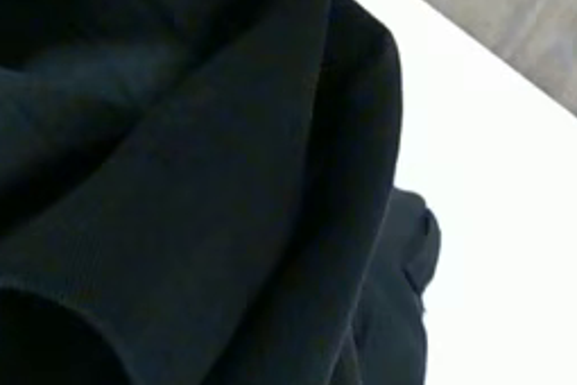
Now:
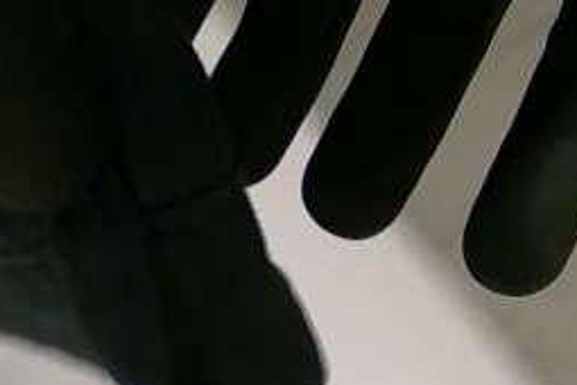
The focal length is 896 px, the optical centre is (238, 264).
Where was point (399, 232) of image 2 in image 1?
out of view
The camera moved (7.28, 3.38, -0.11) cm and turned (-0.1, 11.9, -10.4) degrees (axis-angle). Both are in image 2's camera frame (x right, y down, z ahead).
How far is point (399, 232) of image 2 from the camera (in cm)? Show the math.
Same point in image 1: out of view, so can't triangulate
Depth ≈ 67.9 cm
